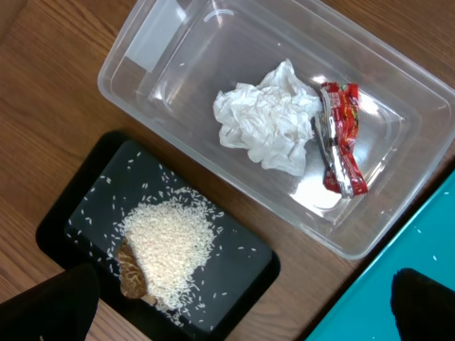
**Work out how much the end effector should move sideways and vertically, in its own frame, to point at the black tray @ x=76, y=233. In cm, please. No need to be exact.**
The alignment correction needed for the black tray @ x=76, y=233 in the gripper's own frame is 24 cm left and 19 cm down.

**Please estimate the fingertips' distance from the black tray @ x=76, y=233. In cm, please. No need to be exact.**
The straight-line distance between the gripper tips and the black tray is 41 cm.

